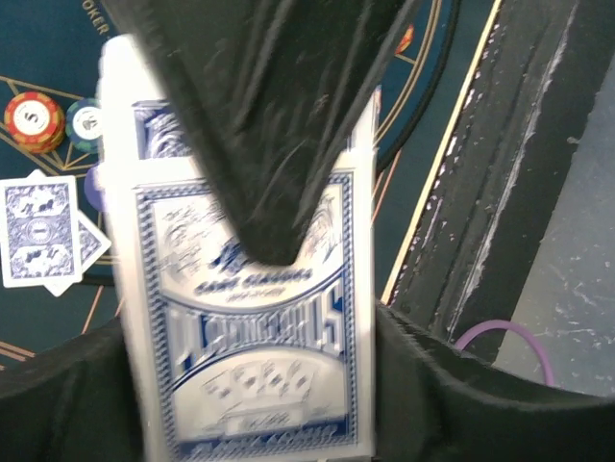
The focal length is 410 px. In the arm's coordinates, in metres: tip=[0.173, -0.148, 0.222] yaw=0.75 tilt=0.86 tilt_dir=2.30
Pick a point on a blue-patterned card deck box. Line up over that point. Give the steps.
Blue-patterned card deck box: pixel (246, 337)
Spot straight below the gripper: (263, 302)
Gap right in the image: about -0.002 m
Gap up in the image: about 0.001 m
Image right, in the arm's axes = (cos(yaw), sin(yaw)) = (cos(0.75), sin(0.75)) = (0.732, 0.682)
Image up, in the arm's axes = (-sin(yaw), cos(yaw)) = (-0.682, 0.732)
Move = gap right * image right + gap up * image up = -0.002 * (0.732, 0.682) + 0.001 * (-0.682, 0.732) = (-0.002, -0.001) m
Goal = tip + move = (0.173, -0.148) + (-0.002, -0.001) = (0.171, -0.149) m
Length of the move = sqrt((-0.002)^2 + (-0.001)^2) = 0.002 m
Lined up before moving (within 0.02 m)? 0.002 < 0.02, so yes
